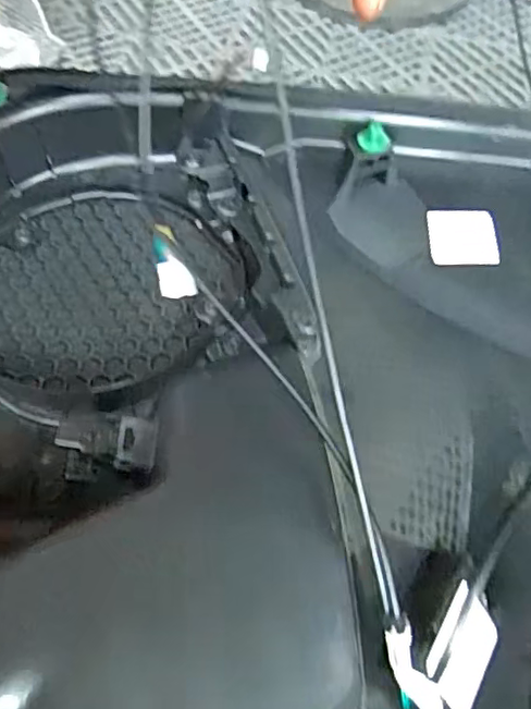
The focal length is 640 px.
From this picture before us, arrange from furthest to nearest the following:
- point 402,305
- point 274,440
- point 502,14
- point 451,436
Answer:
1. point 502,14
2. point 402,305
3. point 451,436
4. point 274,440

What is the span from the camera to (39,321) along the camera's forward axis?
15.01 inches

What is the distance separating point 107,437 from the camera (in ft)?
0.965

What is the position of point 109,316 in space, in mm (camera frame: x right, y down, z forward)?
(-97, -24, 391)

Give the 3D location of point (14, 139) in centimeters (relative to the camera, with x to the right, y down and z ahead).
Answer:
(-16.7, -14.2, 40.9)

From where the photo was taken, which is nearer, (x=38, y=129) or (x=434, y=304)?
(x=434, y=304)

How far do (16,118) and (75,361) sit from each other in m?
0.169

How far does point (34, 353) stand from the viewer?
14.65 inches

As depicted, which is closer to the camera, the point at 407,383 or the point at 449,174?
the point at 407,383

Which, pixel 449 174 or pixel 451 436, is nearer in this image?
pixel 451 436

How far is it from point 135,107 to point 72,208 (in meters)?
0.080

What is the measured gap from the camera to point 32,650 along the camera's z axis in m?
0.223

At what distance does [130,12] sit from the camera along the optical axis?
143.7cm

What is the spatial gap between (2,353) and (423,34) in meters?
1.397

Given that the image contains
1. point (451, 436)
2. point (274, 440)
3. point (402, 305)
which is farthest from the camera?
point (402, 305)

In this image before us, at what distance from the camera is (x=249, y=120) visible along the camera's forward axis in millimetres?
427

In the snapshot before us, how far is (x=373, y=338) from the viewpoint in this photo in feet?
1.142

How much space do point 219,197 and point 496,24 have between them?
133.9 cm

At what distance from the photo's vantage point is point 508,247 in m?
0.389

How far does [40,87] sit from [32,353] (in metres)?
0.179

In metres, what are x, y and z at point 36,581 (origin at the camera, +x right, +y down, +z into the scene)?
(-0.085, 0.083, 0.233)

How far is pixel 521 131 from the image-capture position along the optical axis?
415mm

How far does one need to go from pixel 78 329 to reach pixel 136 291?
44mm
